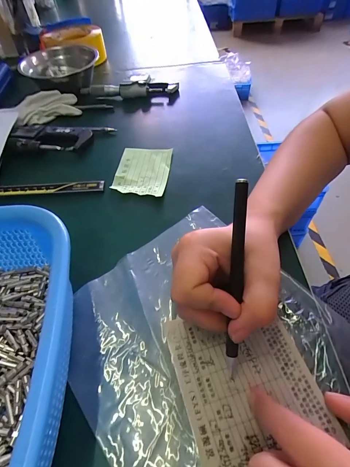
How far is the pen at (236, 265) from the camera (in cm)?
19.6
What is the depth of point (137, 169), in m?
0.343
